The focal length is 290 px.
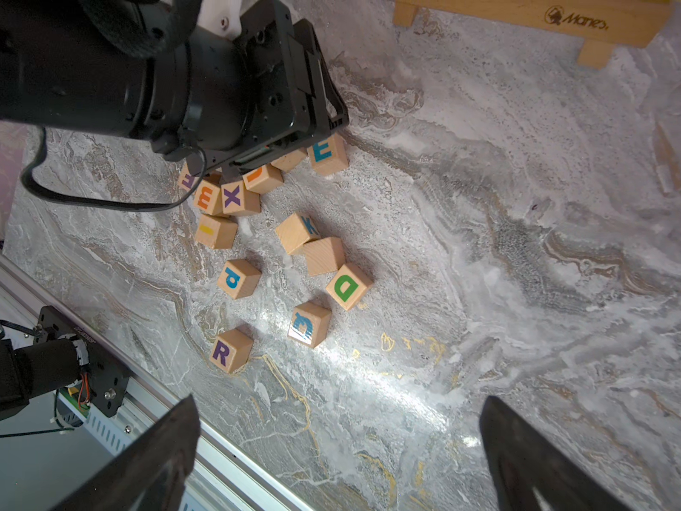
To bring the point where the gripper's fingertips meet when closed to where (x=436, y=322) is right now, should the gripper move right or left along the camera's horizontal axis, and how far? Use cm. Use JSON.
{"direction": "right", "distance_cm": 8.9}

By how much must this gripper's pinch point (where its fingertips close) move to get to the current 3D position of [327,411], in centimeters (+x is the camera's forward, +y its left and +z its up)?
(20.3, 1.2, -10.1)

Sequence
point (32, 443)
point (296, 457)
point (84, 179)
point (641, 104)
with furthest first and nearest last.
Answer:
point (32, 443) → point (84, 179) → point (296, 457) → point (641, 104)

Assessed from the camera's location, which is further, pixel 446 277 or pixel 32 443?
pixel 32 443

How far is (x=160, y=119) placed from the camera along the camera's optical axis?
123mm

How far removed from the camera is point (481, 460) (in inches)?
10.02

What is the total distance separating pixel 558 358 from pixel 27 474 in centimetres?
77.4

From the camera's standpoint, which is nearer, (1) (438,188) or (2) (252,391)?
(1) (438,188)

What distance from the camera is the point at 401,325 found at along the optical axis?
0.274 metres

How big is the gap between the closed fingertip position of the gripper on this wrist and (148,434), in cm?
5.4

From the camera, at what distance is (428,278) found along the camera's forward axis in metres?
0.266

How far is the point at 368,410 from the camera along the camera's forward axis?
28.6 cm

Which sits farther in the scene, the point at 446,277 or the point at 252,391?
the point at 252,391

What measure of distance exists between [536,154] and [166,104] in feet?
0.864

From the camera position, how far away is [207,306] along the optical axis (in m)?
0.348

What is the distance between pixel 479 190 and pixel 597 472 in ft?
0.739

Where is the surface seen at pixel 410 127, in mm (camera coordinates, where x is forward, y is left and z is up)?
(269, -65, 112)

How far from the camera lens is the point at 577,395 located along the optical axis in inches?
9.12

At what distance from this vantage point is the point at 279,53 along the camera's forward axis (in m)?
0.148

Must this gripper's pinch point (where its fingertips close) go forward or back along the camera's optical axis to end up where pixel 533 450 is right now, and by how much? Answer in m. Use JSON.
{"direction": "back", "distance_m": 0.024}

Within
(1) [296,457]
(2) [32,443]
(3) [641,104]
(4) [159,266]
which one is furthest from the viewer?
(2) [32,443]

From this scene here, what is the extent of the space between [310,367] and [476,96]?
0.287 meters

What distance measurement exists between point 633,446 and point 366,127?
1.062 ft

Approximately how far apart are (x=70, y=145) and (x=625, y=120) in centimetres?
66.5

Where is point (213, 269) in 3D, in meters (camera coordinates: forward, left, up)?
(0.344, 0.154, -0.016)

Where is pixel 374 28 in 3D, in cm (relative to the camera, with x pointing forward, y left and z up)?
(27.7, -3.3, 20.7)

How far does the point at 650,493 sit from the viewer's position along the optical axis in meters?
0.219
